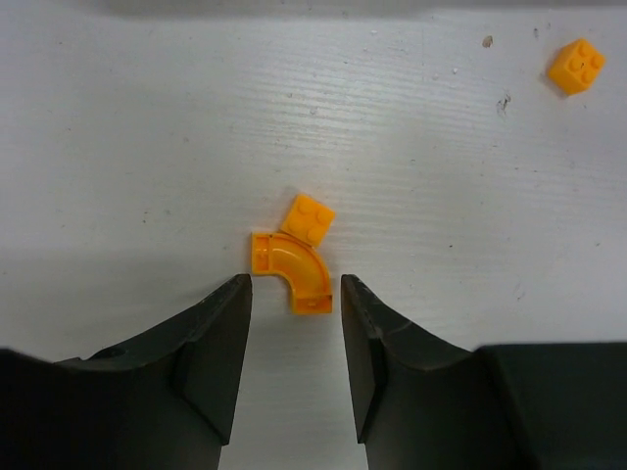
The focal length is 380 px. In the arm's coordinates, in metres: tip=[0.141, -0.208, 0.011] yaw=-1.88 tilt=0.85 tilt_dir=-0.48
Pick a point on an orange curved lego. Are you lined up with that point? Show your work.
Orange curved lego: pixel (291, 271)
Where the gripper would land if lowered vertically: (299, 280)
Error right in the image ≈ -0.002 m
Error up in the image ≈ 0.004 m
Image right, in the arm's axes = (cos(yaw), sin(yaw)) = (cos(-1.88), sin(-1.88)) = (-0.304, -0.953)
Image up, in the arm's axes = (-sin(yaw), cos(yaw)) = (0.953, -0.304)
Move = error right × image right + error up × image up = -0.002 × (-0.304, -0.953) + 0.004 × (0.953, -0.304) = (0.004, 0.001) m
New position = tip + move = (0.141, -0.208) + (0.004, 0.001) = (0.145, -0.207) m
Length of the move = √(0.004² + 0.001²) = 0.004 m
Lined up (within 0.02 m)? 0.004 < 0.02, so yes
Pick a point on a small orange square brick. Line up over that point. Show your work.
Small orange square brick: pixel (308, 217)
Where the gripper would land if lowered vertically: (299, 280)
Error right in the image ≈ 0.003 m
Error up in the image ≈ 0.025 m
Image right, in the arm's axes = (cos(yaw), sin(yaw)) = (cos(-1.88), sin(-1.88)) = (-0.304, -0.953)
Image up, in the arm's axes = (-sin(yaw), cos(yaw)) = (0.953, -0.304)
Move = error right × image right + error up × image up = 0.003 × (-0.304, -0.953) + 0.025 × (0.953, -0.304) = (0.023, -0.010) m
New position = tip + move = (0.141, -0.208) + (0.023, -0.010) = (0.164, -0.218) m
Length of the move = √(0.023² + (-0.010)²) = 0.025 m
Lined up to begin with (within 0.02 m)? 0.025 ≥ 0.02, so no
